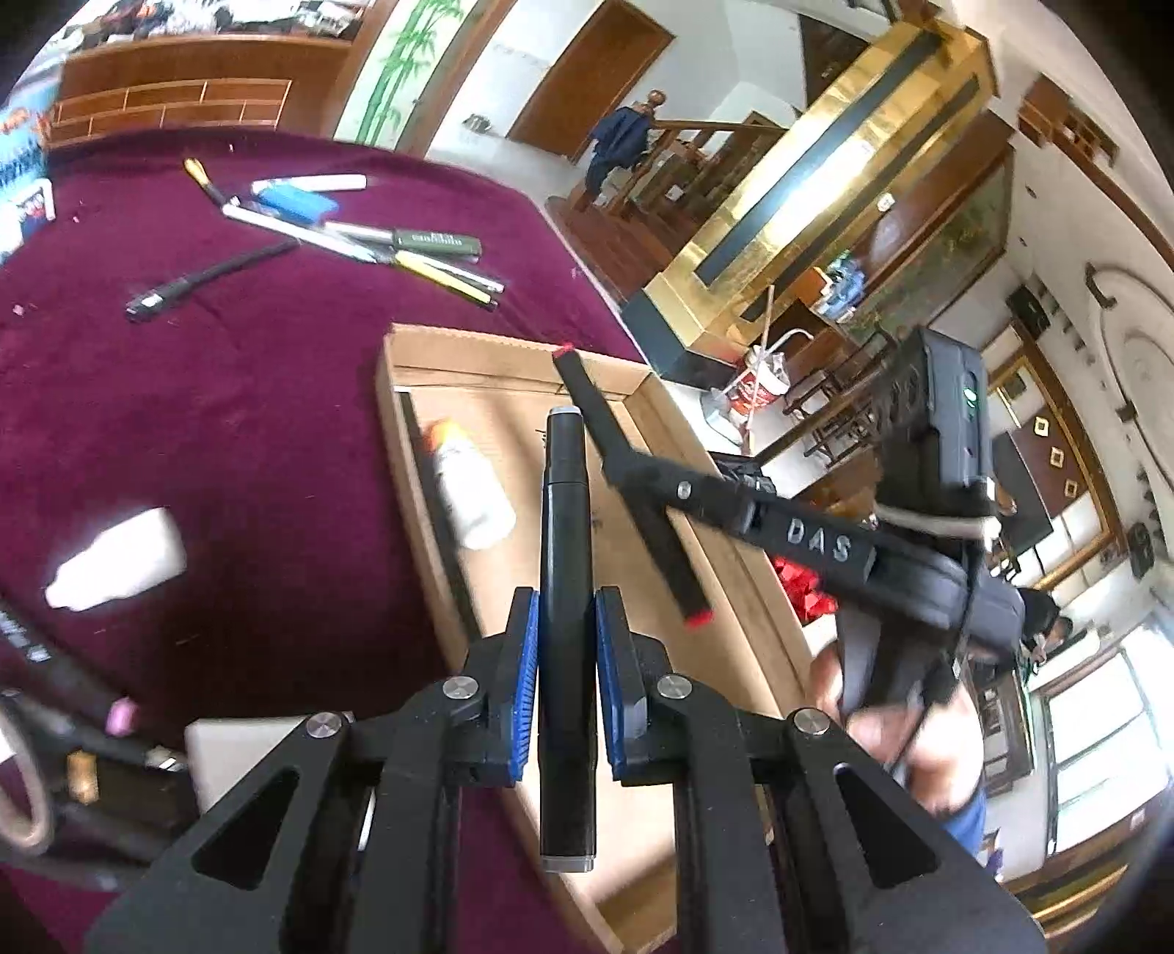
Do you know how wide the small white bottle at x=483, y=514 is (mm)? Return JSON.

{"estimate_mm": 26}

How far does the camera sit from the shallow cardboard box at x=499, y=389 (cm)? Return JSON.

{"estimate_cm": 28}

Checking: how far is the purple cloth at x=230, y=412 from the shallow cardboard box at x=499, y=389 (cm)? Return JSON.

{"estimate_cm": 16}

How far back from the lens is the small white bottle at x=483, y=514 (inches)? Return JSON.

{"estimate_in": 8}

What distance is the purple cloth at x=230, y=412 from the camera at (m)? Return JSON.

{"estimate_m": 0.17}

